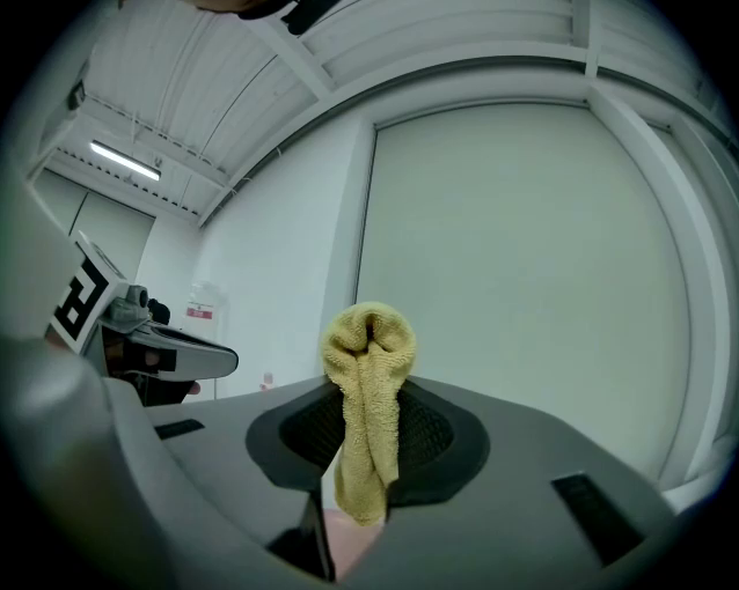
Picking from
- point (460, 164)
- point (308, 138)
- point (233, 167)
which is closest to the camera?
point (460, 164)

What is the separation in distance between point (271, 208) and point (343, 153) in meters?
0.636

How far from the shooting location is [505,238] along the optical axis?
521mm

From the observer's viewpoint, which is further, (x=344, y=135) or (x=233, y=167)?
(x=233, y=167)

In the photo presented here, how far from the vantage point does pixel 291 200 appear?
0.962m

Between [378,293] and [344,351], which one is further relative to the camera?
[378,293]

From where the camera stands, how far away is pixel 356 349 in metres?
0.092

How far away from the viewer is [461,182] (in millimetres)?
638

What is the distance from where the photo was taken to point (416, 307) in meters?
0.631

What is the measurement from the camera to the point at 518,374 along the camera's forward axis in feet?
1.392

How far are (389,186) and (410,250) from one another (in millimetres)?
403

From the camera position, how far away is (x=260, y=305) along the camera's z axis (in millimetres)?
865

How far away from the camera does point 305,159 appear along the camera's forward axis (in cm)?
104.7

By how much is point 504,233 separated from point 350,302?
0.673 meters

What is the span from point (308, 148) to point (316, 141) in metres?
0.083

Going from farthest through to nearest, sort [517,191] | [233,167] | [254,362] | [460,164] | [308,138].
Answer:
[233,167] → [308,138] → [254,362] → [460,164] → [517,191]

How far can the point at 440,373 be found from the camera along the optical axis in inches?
21.24

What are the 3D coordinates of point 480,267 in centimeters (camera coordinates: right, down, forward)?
(38.8, -9.5, 55.0)

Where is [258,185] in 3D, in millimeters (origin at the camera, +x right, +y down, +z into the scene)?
(-1107, -1089, 1409)

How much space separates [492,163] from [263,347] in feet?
4.582

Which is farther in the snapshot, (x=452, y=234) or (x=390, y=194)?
(x=390, y=194)

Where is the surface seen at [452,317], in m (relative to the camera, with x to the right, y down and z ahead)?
(0.283, 0.078, 0.563)

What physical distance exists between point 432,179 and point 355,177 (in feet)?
1.283
